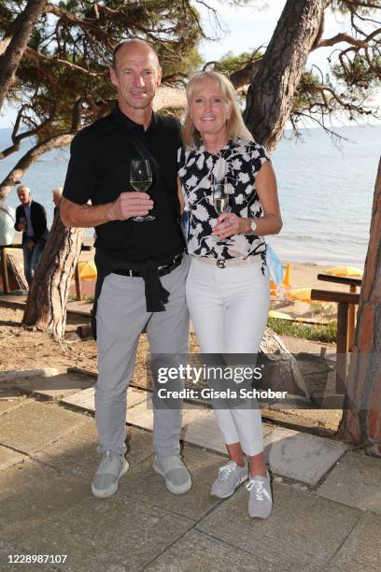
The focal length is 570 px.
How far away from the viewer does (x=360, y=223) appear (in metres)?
32.2

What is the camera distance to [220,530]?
223 centimetres

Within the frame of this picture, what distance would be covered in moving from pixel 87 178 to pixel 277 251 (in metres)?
22.9

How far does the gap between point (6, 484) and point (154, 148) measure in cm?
162

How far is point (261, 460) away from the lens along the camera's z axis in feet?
7.82

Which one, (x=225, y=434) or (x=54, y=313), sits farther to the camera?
(x=54, y=313)

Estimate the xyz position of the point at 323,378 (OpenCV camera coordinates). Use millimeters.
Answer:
(1217, 842, 5258)

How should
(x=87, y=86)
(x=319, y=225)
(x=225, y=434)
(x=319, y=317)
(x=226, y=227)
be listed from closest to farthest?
(x=226, y=227) → (x=225, y=434) → (x=87, y=86) → (x=319, y=317) → (x=319, y=225)

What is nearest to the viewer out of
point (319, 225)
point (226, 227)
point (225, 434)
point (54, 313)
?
point (226, 227)

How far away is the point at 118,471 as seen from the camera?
2.54 metres

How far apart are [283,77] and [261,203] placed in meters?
2.57

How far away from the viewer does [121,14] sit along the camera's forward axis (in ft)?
23.5

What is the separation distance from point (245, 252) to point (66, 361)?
2596 millimetres

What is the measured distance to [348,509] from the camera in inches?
93.4

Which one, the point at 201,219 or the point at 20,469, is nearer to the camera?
the point at 201,219

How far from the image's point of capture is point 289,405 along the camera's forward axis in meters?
4.29

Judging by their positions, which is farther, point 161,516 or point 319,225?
point 319,225

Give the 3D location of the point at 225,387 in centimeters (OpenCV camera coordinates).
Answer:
(15, 42, 238)

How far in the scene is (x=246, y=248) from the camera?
89.0 inches

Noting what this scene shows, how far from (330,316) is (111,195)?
30.4 feet

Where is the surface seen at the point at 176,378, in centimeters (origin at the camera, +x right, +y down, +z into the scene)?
(-7, 42, 264)

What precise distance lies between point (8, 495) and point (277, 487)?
46.3 inches

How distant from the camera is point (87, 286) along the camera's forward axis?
11531 mm
